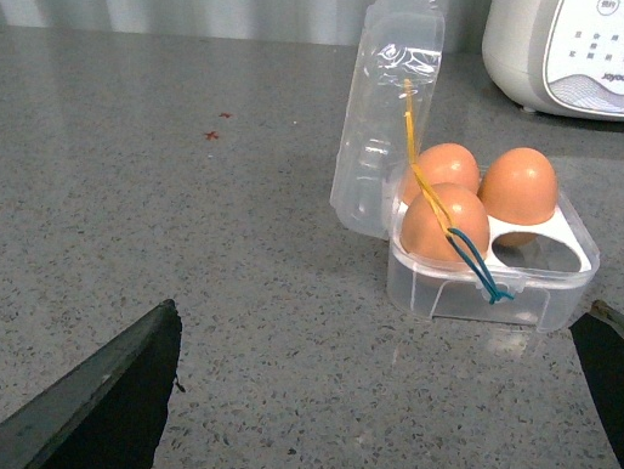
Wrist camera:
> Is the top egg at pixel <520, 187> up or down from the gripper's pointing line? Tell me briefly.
Move the gripper down.
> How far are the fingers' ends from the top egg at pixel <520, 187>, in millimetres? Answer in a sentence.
Measured from the fingertips, the top egg at pixel <520, 187> is 175 millimeters away.
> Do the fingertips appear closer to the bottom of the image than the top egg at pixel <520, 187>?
Yes.
